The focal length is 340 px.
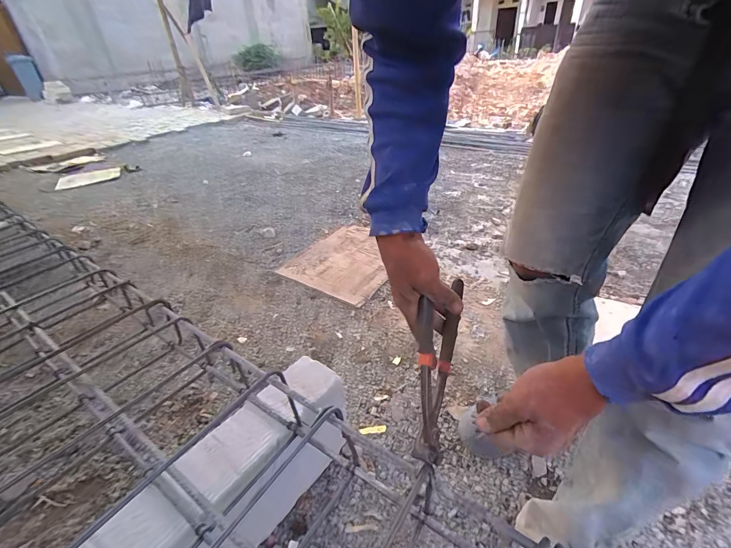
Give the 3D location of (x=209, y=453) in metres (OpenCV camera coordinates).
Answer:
(-0.231, 0.266, 0.508)

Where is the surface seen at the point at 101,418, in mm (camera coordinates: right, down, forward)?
(-628, 343, 816)

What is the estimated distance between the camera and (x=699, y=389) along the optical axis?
0.23 metres

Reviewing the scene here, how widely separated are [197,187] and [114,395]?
1.91m

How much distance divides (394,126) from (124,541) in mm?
581

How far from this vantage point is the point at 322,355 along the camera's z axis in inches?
37.41

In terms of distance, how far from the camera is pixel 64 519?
60.8cm

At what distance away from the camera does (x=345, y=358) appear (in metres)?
0.94

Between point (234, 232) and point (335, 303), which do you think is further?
point (234, 232)

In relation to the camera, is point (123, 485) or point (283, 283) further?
point (283, 283)

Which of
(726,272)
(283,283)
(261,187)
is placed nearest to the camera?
(726,272)

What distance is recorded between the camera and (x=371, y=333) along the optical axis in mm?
1010

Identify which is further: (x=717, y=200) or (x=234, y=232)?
(x=234, y=232)

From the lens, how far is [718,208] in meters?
0.32

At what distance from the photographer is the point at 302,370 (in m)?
0.64

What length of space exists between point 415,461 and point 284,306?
646 mm

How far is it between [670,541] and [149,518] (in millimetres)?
783

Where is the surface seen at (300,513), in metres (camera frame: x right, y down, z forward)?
(-0.116, 0.425, 0.610)

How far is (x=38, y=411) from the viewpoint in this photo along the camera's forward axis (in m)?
0.78

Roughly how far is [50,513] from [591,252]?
0.99 metres

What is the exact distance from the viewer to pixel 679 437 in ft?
1.18

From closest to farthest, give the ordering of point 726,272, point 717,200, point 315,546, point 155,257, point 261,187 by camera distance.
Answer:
point 726,272 → point 717,200 → point 315,546 → point 155,257 → point 261,187

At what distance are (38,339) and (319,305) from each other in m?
0.72
